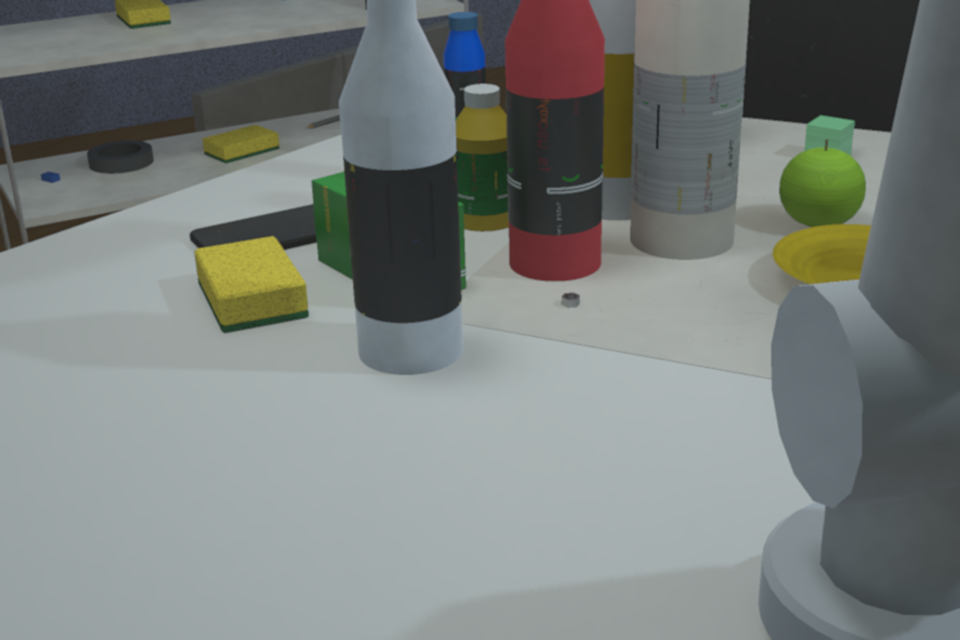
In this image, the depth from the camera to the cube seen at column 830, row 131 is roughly 124.6 centimeters.
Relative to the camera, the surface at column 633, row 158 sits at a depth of 105.6 centimeters.
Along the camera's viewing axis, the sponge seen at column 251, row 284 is 96.1 centimeters out.
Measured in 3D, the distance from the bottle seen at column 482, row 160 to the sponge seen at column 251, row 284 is 24.6 centimeters.
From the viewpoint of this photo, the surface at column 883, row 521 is 57.7 centimeters away.
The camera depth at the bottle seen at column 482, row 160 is 109.5 centimeters.
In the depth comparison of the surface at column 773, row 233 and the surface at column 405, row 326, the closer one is the surface at column 405, row 326.
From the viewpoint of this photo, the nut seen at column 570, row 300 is 97.5 centimeters away.
